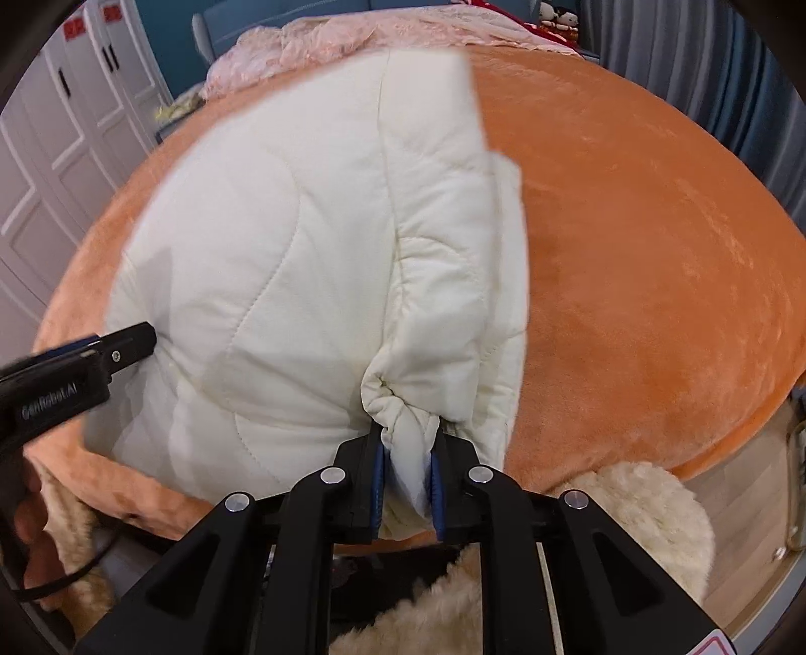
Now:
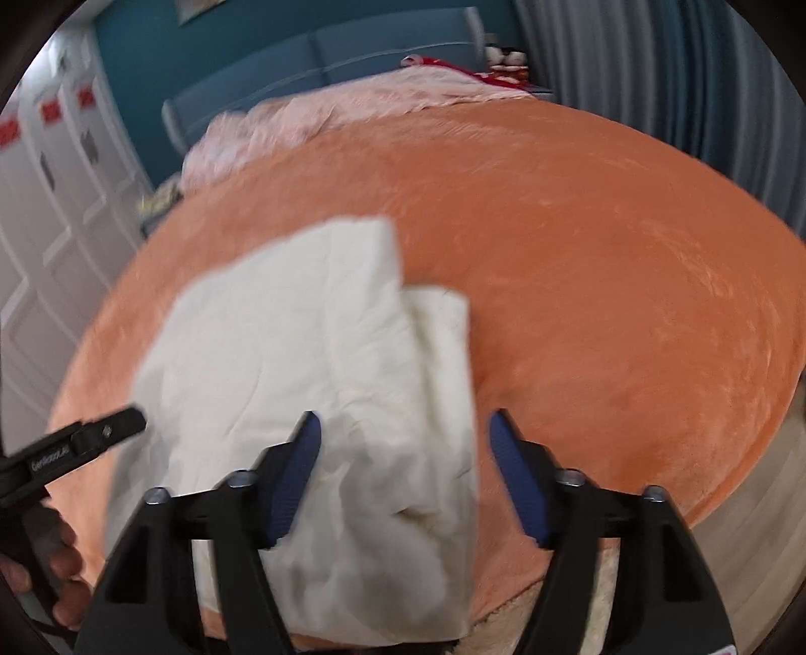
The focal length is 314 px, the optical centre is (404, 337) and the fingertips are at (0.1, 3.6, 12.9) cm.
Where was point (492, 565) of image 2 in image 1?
[523, 453]
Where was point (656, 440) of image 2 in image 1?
[680, 360]
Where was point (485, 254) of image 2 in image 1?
[527, 165]
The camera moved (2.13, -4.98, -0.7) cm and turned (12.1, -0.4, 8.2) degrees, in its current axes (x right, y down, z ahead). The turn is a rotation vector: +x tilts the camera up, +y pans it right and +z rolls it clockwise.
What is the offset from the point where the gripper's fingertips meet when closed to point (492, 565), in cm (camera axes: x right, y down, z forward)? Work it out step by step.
Match in image 1: (523, 453)
Lens distortion: too large to triangulate
Depth ≈ 13.3 cm
Right of the camera ≈ 4.8 cm
Down from the camera ≈ 12.4 cm
From the fingertips = (right, down, depth) − fingertips = (4.8, 12.4, 13.3) − (0.1, 3.6, 12.9) = (4.7, 8.8, 0.4) cm
If I closed now, would that point be between the fingertips? no
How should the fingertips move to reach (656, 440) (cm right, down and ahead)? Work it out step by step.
Match in image 1: (680, 360)
Lens distortion: too large to triangulate
Depth ≈ 14.9 cm
Right of the camera ≈ 16.7 cm
Down from the camera ≈ 6.8 cm
From the fingertips = (right, down, depth) − fingertips = (16.7, 6.8, 14.9) − (0.1, 3.6, 12.9) = (16.6, 3.2, 2.0) cm
If I closed now, would that point be between the fingertips? no
